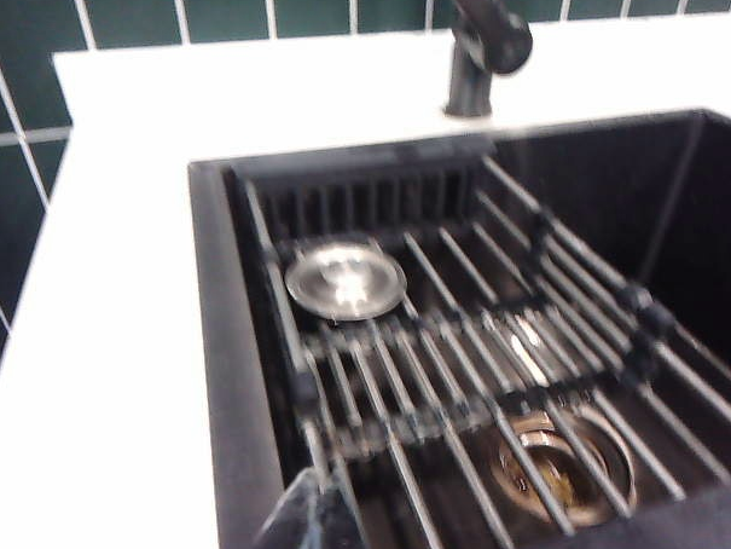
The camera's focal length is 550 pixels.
Compare the round shiny metal disc located at (x=344, y=282) with the brass-coloured drain located at (x=557, y=467): which one is closer to the camera? -> The round shiny metal disc
What is the distance between the camera and the spot at pixel (x=247, y=514)? -> Roughly 189mm
Between the brass-coloured drain located at (x=557, y=467) and the round shiny metal disc located at (x=344, y=282), what's the distance? -> Roughly 248mm
Report the depth value at the spot at pixel (x=378, y=300). -> Roughly 379mm
Depth ordering question: the spot at pixel (x=463, y=156) in front of the spot at pixel (x=711, y=138) relative to the camera? Return a boolean. -> True
hey which is further back, the spot at pixel (x=317, y=414) or the spot at pixel (x=435, y=219) -> The spot at pixel (x=435, y=219)
